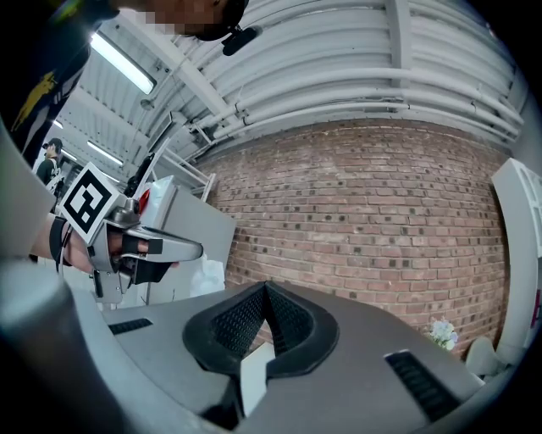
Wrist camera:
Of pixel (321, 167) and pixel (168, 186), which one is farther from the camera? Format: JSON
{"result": "pixel (321, 167)"}
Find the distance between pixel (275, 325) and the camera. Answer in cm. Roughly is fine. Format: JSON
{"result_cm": 9}
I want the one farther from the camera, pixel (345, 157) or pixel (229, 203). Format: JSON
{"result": "pixel (229, 203)"}
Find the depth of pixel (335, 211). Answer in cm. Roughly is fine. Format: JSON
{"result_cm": 72}
